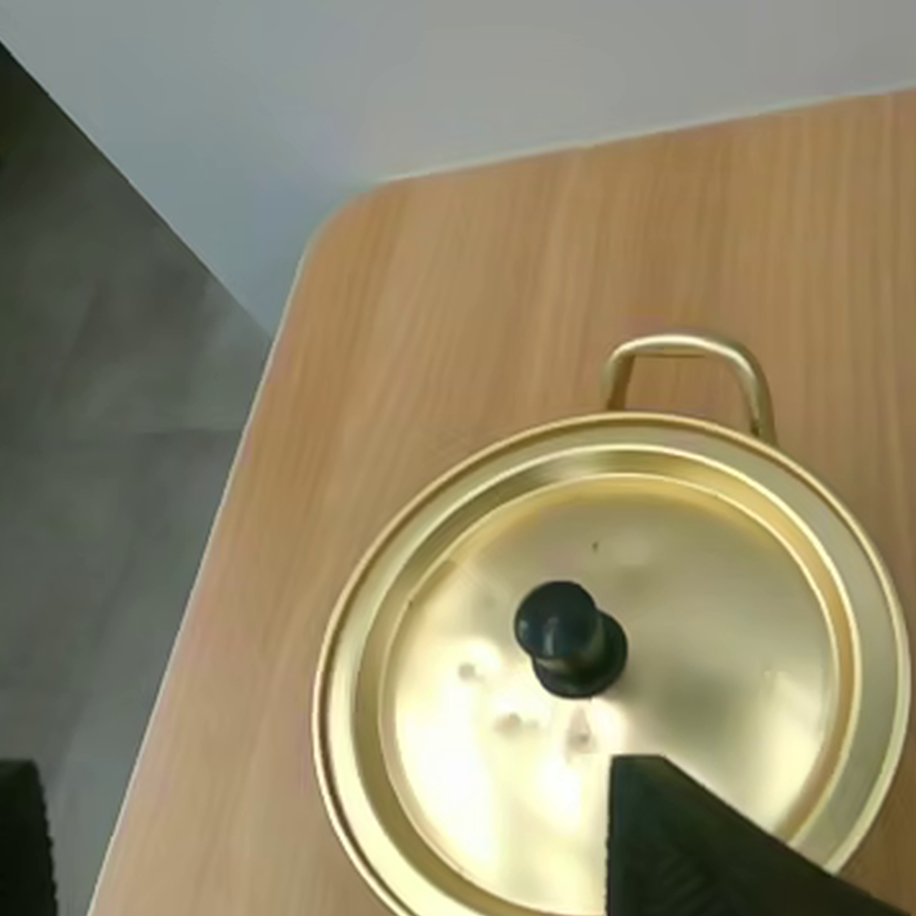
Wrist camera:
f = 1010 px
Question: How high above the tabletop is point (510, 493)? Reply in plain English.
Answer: It's 72 mm up.

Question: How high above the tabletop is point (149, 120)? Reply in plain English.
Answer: Its height is 66 mm.

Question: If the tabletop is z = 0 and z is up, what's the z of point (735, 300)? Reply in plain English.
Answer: It's 0 mm up.

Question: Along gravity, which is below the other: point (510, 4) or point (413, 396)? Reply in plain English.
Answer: It's point (413, 396).

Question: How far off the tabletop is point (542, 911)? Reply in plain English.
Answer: Its height is 69 mm.

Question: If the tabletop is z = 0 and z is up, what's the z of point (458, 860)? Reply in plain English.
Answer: It's 69 mm up.

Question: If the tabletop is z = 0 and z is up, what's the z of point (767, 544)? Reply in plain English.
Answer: It's 67 mm up.

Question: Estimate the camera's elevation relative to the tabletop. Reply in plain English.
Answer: It's 327 mm up.

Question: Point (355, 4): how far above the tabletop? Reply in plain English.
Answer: Its height is 98 mm.

